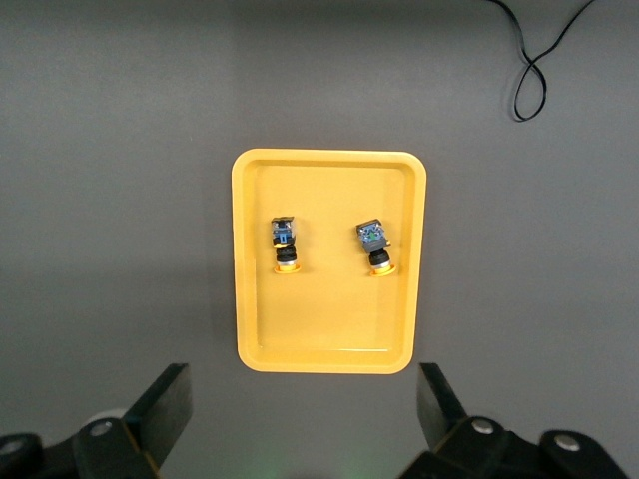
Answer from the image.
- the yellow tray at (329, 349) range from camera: 0.61 m
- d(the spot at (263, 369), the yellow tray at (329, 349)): 0.11 m
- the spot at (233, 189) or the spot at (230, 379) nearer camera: the spot at (233, 189)
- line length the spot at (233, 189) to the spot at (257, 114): 0.11 m
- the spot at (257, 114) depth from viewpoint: 0.53 m
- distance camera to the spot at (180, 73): 0.52 m
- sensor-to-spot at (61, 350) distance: 0.62 m
